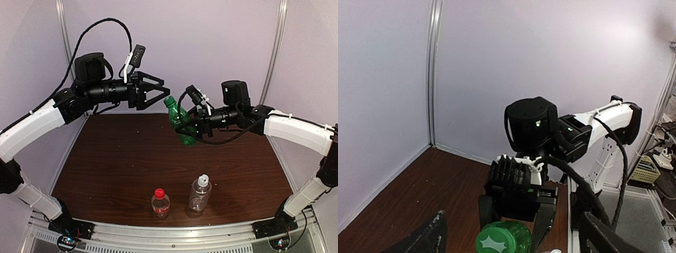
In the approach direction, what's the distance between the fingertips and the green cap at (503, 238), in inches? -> 0.4
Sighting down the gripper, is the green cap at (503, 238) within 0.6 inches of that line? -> No
